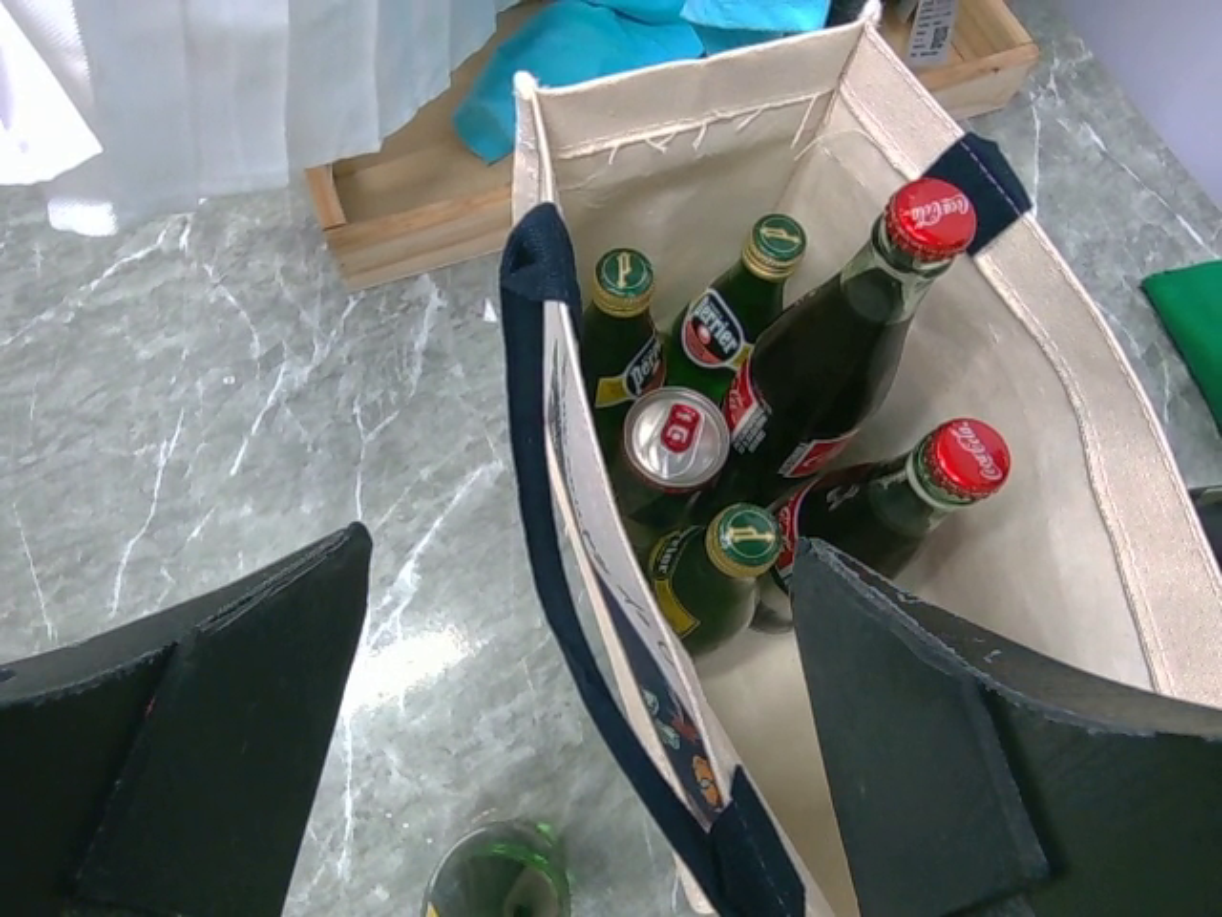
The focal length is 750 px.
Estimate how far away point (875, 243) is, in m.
0.241
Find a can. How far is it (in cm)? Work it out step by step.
Position in the image: (676, 434)
Edges: (622, 435), (697, 491)
Size in pixels = √((697 − 622)² + (491 − 435)²) = 94 px
Actual size ≈ 4.4 cm
Depth = focal length × actual size ÷ size in pixels = 750 × 4.4 ÷ 94 = 35.1 cm
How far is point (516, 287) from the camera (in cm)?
24.6
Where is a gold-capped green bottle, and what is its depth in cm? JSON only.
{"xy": [621, 344], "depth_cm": 35.8}
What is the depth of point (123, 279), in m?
0.508
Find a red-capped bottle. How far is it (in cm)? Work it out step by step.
Position in the image: (816, 377)
Edges: (783, 313), (882, 397)
Size in pixels = √((882 − 783)² + (397 − 313)²) = 130 px
Actual size ≈ 5.3 cm
Depth = focal length × actual size ÷ size in pixels = 750 × 5.3 ÷ 130 = 30.6 cm
